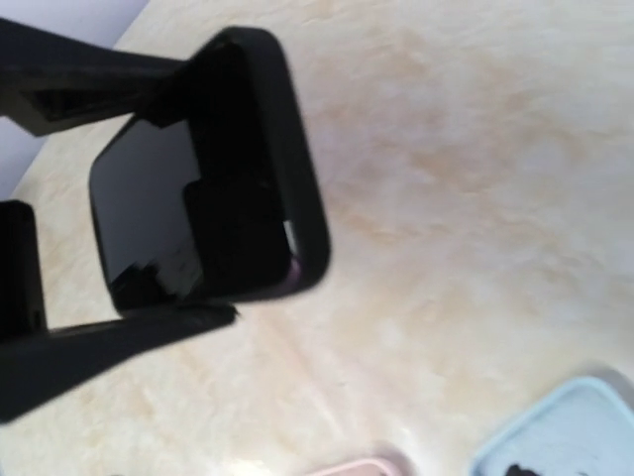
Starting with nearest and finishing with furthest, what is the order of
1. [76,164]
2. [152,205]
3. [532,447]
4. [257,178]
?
[257,178], [152,205], [532,447], [76,164]

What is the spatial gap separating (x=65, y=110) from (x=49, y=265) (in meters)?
0.390

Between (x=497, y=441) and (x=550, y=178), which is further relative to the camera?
(x=550, y=178)

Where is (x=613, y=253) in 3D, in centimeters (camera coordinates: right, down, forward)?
(14.2, 0.7, 21.7)

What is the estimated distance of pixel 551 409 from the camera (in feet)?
0.673

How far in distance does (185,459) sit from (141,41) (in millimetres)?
491

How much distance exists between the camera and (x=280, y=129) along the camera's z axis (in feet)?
0.392

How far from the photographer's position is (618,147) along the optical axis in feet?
0.764

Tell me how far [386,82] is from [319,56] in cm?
7.7

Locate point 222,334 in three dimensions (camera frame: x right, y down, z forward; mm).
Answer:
(-59, 63, 326)

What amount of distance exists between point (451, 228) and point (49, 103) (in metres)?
0.203

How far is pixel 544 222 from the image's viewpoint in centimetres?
24.1

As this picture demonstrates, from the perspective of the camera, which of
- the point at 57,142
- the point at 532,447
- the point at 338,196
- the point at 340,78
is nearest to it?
the point at 532,447

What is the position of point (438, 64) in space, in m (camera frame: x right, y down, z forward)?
(0.083, -0.113, 0.316)

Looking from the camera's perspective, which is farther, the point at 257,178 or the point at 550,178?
the point at 550,178

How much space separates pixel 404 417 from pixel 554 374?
0.076 m

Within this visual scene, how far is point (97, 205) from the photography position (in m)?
0.207

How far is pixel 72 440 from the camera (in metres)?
0.368

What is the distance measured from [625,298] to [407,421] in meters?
0.119

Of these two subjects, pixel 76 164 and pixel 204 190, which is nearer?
pixel 204 190

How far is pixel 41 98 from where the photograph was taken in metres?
0.148

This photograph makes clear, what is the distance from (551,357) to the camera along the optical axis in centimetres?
21.6

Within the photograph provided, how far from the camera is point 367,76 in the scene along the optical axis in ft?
1.137
